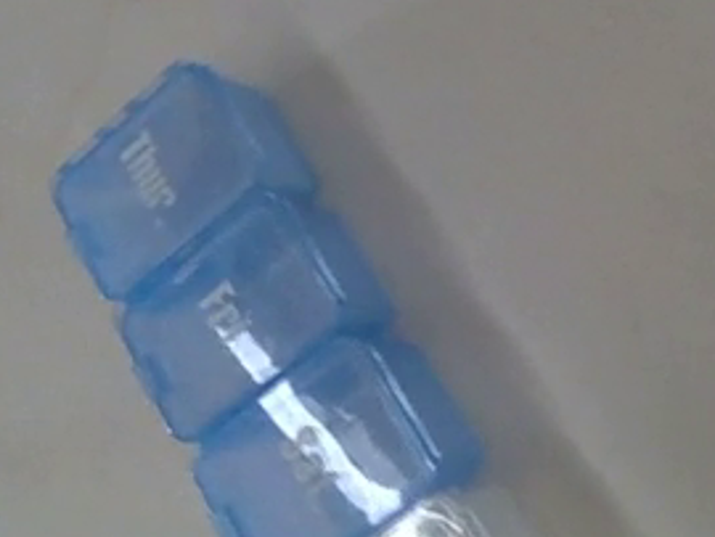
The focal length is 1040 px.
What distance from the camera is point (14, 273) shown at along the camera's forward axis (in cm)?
22.6

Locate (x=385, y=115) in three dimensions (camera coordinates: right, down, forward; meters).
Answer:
(0.005, -0.027, 0.185)

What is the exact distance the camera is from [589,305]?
0.542ft

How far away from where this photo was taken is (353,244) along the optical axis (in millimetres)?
184

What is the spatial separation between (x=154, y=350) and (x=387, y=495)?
4.9 centimetres

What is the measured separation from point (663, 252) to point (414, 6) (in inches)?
2.47

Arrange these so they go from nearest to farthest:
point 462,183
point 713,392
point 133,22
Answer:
point 713,392 → point 462,183 → point 133,22

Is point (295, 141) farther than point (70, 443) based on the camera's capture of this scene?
No

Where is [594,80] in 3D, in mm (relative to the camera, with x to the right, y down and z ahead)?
(39, -31, 167)

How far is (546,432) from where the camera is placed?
0.167 meters

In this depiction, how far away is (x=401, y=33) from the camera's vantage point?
0.184 meters

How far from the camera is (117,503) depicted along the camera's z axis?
209 millimetres

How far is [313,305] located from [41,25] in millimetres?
102

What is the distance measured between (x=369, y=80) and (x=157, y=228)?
0.149 ft

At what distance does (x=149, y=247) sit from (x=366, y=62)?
0.050 m

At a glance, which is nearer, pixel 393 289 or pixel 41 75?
pixel 393 289

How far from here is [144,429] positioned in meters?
0.207

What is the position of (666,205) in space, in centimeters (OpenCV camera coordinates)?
(4.9, -1.0, 16.0)

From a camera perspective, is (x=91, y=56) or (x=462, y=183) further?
(x=91, y=56)

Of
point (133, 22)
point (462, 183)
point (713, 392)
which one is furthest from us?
point (133, 22)

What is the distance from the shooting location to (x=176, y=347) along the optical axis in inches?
7.05

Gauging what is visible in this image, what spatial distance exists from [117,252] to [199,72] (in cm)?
3.4

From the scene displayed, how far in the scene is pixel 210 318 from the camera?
17.6cm
